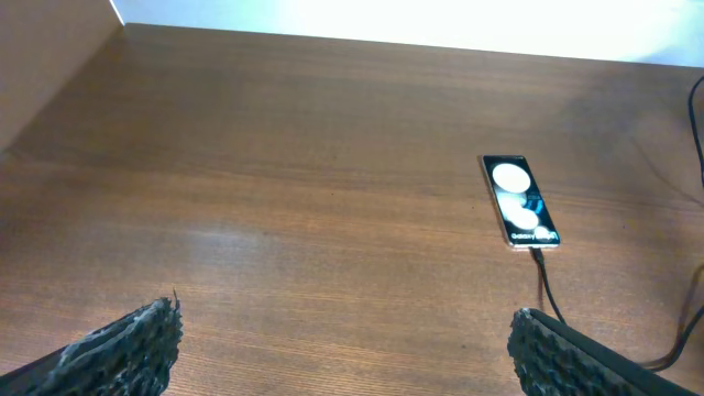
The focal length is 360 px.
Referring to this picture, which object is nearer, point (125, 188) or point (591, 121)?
point (125, 188)

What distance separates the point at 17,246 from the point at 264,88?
427 mm

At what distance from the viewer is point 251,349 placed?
0.384 meters

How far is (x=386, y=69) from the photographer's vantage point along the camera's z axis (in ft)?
2.345

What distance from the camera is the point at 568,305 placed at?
0.431 meters

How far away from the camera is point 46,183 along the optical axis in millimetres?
505

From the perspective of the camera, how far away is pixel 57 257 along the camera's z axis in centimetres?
43.6

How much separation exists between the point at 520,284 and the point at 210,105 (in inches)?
22.17

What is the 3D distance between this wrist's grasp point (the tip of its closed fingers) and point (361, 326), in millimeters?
329

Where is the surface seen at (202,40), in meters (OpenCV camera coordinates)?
(-0.316, -0.334, 0.749)

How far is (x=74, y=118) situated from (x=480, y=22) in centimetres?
77.5

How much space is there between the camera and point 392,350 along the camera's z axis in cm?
39.0

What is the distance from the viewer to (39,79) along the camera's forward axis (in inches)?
23.34

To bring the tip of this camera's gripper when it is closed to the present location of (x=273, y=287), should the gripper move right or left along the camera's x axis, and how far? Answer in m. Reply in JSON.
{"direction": "left", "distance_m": 0.094}

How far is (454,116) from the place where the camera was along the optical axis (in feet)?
2.088

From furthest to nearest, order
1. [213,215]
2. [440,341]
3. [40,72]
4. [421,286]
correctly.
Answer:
[40,72], [213,215], [421,286], [440,341]

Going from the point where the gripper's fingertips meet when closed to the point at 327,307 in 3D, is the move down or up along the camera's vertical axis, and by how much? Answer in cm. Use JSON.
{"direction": "down", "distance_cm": 9.3}

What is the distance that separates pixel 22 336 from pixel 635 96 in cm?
103.3

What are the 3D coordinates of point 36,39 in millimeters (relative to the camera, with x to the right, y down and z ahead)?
(-523, -264, 586)

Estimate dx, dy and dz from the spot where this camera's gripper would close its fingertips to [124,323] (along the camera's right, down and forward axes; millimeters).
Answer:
(-49, -6, -17)

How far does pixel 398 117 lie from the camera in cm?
62.7

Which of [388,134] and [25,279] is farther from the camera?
[388,134]

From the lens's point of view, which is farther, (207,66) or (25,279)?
(207,66)

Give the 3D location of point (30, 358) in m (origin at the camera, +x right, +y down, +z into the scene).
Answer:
(-0.334, 0.165, 0.367)

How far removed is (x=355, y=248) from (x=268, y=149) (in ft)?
0.727

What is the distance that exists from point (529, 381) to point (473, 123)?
0.589 m

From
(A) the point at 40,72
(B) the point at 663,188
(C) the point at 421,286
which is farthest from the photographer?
(A) the point at 40,72
